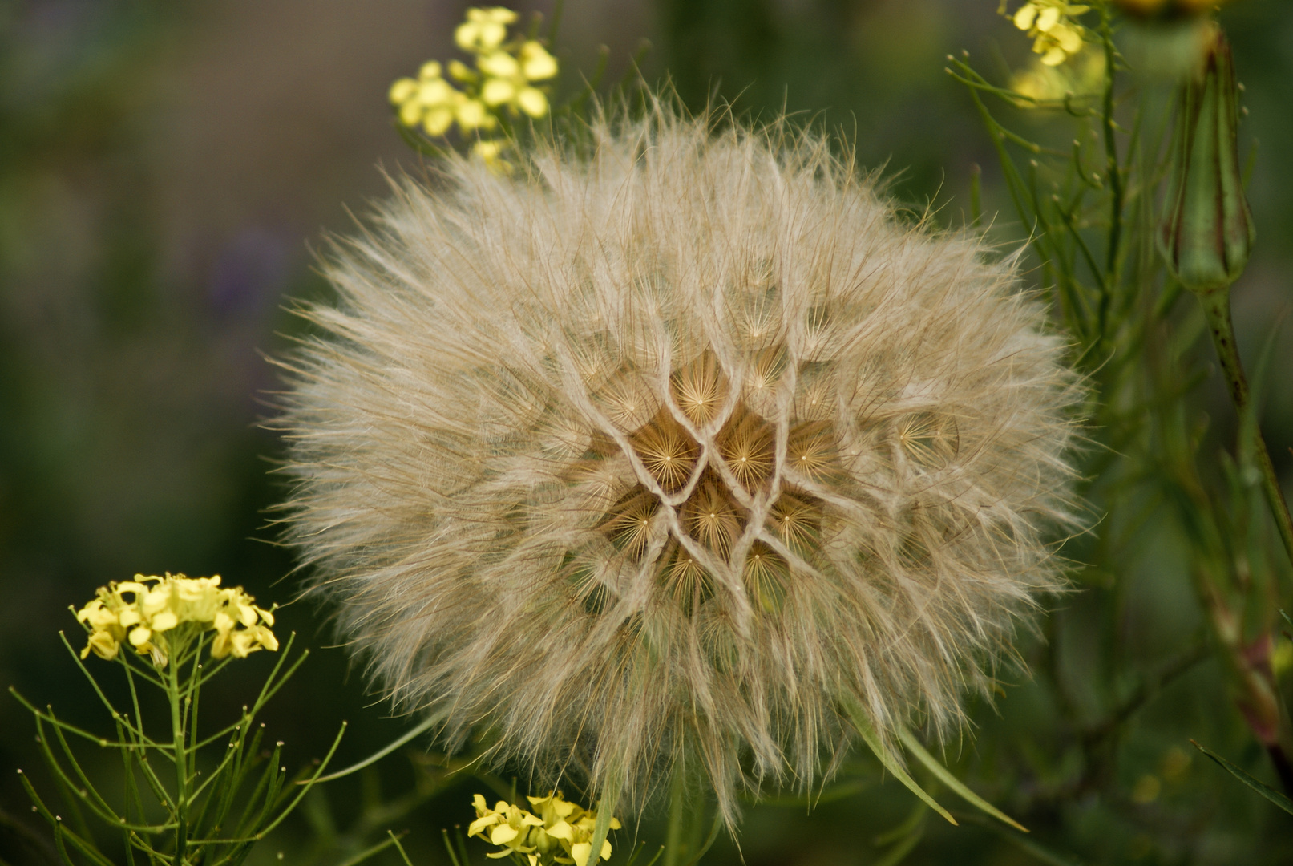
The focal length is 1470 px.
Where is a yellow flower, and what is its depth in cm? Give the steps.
Pixel: (172, 612)
Edges: (76, 614), (273, 619)
Size in the image = sqrt((273 - 76)^2 + (619 - 614)^2) = 197 px
Actual size ≈ 2.3 cm
Depth = focal length * actual size / size in the image = 1470 * 2.3 / 197 = 17.2 cm
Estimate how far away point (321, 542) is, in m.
0.201
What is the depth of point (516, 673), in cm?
18.8
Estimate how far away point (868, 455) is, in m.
0.182
